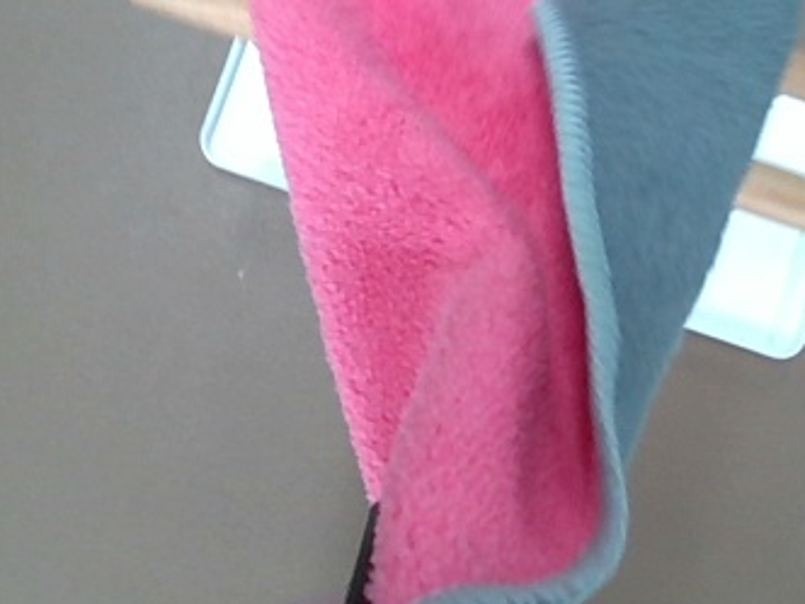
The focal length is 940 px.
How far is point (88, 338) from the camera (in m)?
0.336
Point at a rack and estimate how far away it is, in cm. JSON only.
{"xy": [772, 289], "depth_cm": 35.7}
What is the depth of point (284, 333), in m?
0.342
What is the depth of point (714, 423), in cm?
35.5
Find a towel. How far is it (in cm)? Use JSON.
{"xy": [469, 241], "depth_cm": 15.0}
